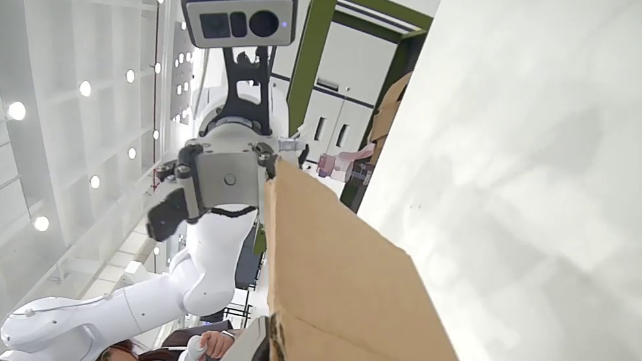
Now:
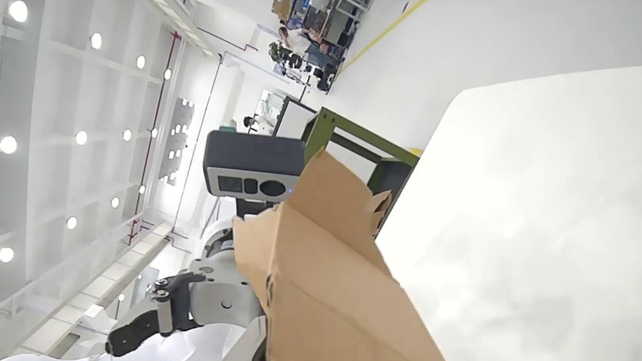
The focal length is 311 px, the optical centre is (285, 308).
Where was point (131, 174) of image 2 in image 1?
[142, 119]
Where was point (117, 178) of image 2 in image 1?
[129, 126]
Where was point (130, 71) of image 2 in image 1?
[121, 2]
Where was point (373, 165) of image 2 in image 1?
[393, 46]
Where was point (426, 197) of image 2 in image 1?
[445, 55]
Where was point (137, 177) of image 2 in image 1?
[149, 121]
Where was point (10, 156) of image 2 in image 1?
[21, 123]
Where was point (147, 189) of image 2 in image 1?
[161, 133]
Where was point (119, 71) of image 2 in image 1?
[110, 6]
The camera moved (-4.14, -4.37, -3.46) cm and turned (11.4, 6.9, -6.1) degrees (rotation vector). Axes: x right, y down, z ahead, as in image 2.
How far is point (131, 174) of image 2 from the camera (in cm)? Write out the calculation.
Same point in image 1: (142, 119)
Lens distortion: small
Without the rotation = (142, 119) rotated by (-11.4, -6.9, 6.1) degrees = (128, 173)
Parallax in x = 128 - 131 = -3 px, too small to triangulate
Depth by eye ≈ 663.4 cm
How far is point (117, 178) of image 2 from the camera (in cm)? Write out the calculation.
Same point in image 1: (129, 126)
Lens distortion: small
Without the rotation = (129, 126) rotated by (-11.4, -6.9, 6.1) degrees = (114, 176)
Parallax in x = 114 - 117 = -3 px, too small to triangulate
Depth by eye ≈ 622.3 cm
